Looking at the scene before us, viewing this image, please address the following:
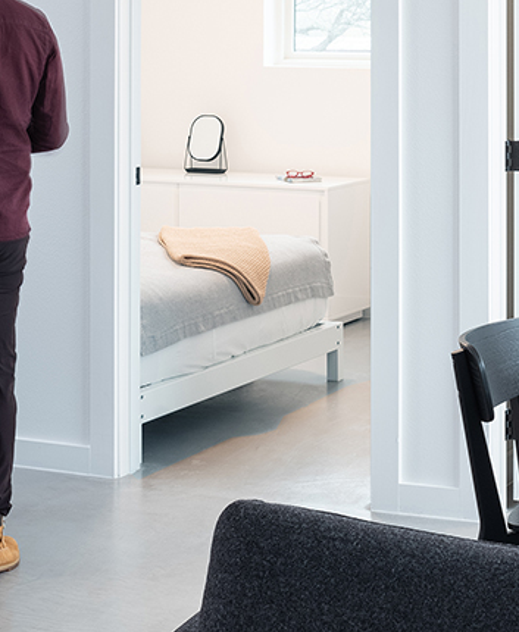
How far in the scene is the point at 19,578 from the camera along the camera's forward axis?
4000mm

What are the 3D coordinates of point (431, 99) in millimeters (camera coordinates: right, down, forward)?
(500, -631, 4333)

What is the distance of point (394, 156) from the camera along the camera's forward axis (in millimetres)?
4379

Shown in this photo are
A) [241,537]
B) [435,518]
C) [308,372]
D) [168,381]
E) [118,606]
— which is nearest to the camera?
[241,537]

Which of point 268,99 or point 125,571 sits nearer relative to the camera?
point 125,571

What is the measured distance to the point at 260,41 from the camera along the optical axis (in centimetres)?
826

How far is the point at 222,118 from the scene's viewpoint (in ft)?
27.5

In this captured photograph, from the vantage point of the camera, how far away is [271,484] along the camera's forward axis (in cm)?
486

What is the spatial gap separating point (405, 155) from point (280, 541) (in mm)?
2717

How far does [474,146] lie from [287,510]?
259 cm

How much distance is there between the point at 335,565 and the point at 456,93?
274 centimetres

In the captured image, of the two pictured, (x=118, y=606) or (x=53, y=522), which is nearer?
(x=118, y=606)

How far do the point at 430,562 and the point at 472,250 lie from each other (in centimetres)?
264

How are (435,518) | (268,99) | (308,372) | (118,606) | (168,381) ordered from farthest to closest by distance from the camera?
(268,99), (308,372), (168,381), (435,518), (118,606)

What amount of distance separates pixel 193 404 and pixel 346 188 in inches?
73.9

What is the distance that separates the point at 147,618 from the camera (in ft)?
12.0

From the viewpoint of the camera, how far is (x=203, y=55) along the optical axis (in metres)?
8.41

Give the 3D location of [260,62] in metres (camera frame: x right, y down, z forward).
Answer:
(0.01, -1.40, 8.26)

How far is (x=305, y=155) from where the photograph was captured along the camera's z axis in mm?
8179

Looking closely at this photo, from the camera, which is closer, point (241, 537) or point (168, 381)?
point (241, 537)

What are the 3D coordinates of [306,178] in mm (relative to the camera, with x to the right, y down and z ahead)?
(241, -703, 7659)

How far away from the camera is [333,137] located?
810 centimetres

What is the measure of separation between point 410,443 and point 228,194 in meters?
3.35
